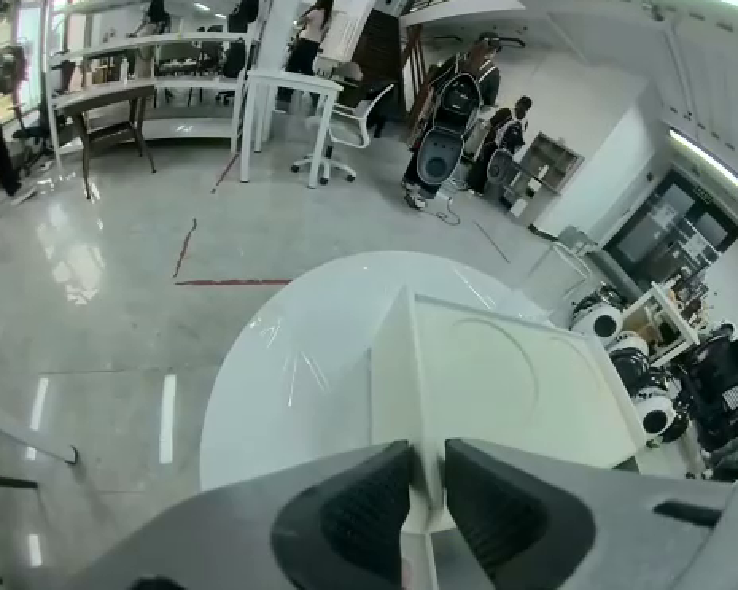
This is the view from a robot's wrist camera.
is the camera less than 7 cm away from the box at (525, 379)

No

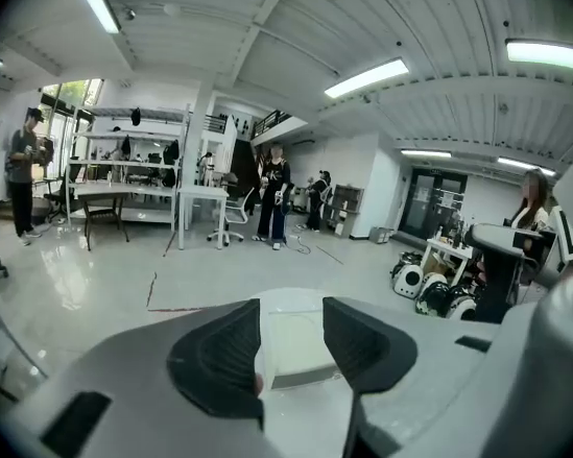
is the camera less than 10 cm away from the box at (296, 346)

No

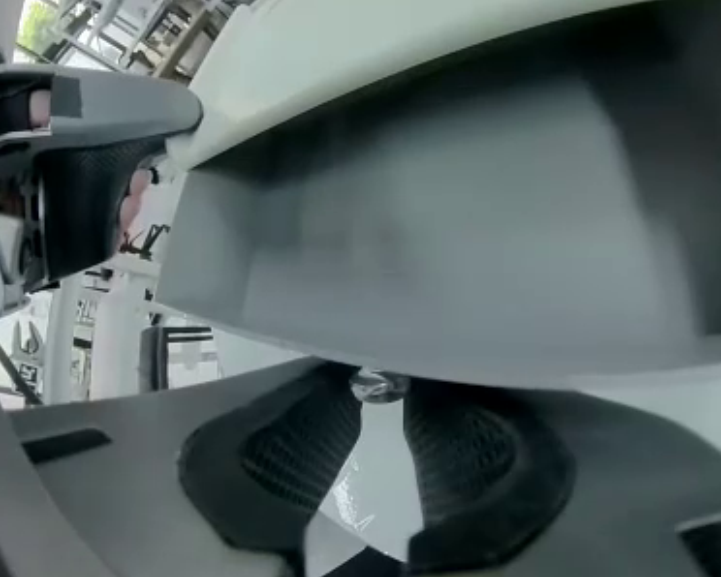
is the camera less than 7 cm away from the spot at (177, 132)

No

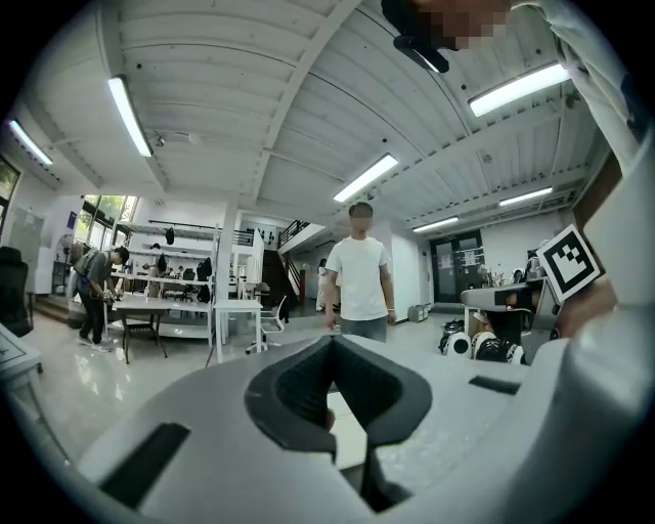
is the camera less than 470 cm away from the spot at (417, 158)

Yes

